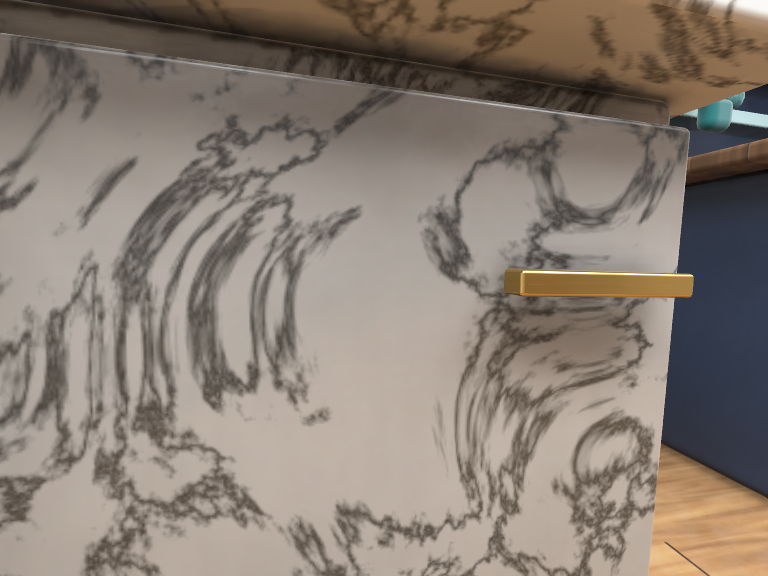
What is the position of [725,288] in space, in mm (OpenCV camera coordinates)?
(959, 1, 1073)

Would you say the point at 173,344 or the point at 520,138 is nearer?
the point at 173,344

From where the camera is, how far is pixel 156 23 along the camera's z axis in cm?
43.2

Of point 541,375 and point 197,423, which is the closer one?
point 197,423

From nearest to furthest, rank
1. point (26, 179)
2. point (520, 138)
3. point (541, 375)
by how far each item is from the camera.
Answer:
1. point (26, 179)
2. point (520, 138)
3. point (541, 375)

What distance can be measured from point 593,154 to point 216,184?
456 millimetres

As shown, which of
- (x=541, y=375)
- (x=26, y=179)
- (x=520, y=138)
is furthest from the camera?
(x=541, y=375)

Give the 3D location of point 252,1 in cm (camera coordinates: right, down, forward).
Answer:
(-13.7, -29.9, 39.9)

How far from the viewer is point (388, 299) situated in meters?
0.44

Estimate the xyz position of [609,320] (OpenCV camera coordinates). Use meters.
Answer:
(0.306, 0.044, 0.518)

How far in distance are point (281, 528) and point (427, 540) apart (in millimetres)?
183

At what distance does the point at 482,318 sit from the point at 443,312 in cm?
5.3

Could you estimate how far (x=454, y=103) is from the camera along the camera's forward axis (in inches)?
17.39

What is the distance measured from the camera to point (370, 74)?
48.5 cm

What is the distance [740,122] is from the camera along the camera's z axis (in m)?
2.41

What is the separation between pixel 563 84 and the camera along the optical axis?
0.56 meters

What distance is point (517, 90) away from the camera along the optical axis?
53.3cm

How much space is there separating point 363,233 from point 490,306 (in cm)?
18.2

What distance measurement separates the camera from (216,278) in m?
0.40

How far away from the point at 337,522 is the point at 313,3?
1.896ft

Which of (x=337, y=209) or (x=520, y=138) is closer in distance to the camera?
(x=337, y=209)

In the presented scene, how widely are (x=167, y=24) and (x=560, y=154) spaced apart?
1.604 ft

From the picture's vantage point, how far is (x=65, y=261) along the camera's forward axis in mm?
367
